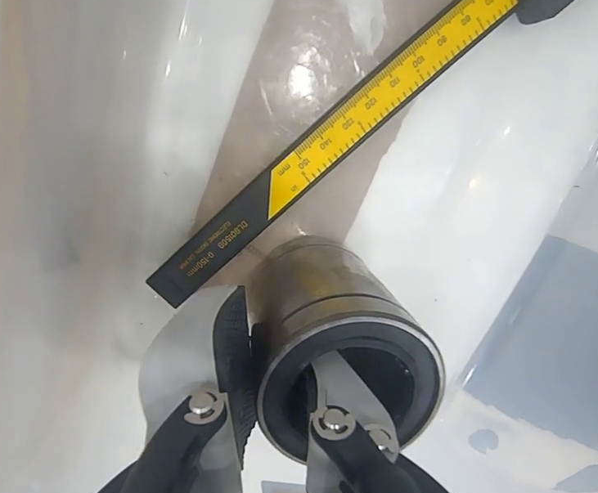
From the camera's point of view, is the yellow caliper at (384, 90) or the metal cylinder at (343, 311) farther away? the yellow caliper
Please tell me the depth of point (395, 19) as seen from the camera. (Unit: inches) 5.8 inches
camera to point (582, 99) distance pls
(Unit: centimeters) 16.9 centimeters
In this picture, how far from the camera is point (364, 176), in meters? 0.158 meters
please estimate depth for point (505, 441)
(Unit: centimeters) 19.7 centimeters
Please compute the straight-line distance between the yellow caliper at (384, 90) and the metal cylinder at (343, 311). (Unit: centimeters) 8.0 centimeters
